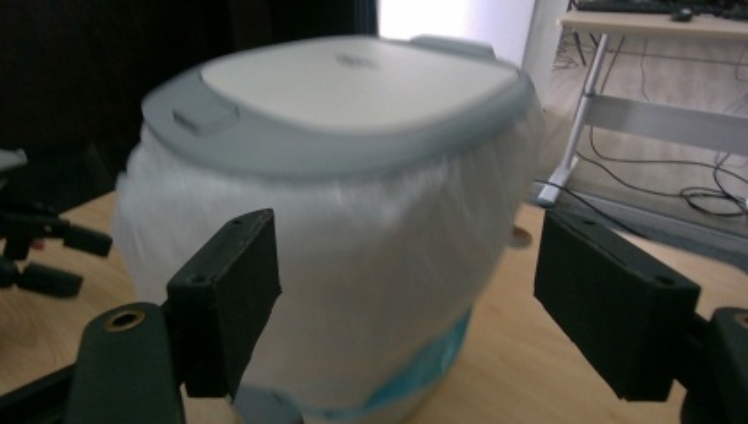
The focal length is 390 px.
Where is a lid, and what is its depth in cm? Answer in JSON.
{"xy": [334, 106], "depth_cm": 17.3}
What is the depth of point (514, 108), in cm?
18.7
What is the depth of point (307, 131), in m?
0.150
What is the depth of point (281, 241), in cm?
13.7
